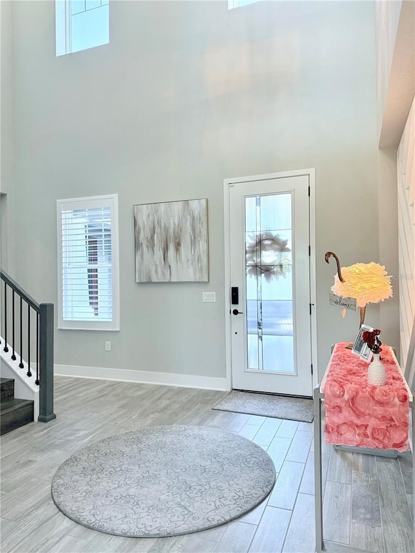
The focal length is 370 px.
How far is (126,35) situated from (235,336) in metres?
4.12

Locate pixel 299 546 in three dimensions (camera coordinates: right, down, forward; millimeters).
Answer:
(456, 1339, 1851)

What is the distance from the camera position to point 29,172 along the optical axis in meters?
5.44

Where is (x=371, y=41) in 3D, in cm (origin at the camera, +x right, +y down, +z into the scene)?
(165, -235, 374)

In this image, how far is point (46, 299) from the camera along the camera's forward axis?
5.36 metres

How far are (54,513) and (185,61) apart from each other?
472 centimetres

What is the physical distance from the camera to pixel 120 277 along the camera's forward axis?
4918 millimetres

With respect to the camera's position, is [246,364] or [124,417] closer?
[124,417]

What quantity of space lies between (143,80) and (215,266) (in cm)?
259

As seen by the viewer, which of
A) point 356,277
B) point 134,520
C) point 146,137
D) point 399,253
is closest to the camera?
point 134,520

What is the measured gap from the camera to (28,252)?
5.45 metres

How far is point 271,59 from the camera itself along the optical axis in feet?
13.7

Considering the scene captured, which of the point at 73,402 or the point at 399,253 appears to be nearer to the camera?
the point at 399,253

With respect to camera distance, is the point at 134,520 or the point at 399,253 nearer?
the point at 134,520

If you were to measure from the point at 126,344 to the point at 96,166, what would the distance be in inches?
96.1

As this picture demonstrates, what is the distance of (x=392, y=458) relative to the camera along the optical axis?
2715 millimetres

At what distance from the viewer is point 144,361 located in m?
4.80

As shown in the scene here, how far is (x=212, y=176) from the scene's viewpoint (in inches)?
175

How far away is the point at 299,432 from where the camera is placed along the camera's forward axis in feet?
10.5

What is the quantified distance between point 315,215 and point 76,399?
131 inches

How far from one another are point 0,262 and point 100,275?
5.28 ft

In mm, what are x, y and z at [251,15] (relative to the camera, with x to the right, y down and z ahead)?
(498, -2972, 4238)

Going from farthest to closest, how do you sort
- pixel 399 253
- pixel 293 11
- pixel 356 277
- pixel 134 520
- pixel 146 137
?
pixel 146 137, pixel 293 11, pixel 399 253, pixel 356 277, pixel 134 520
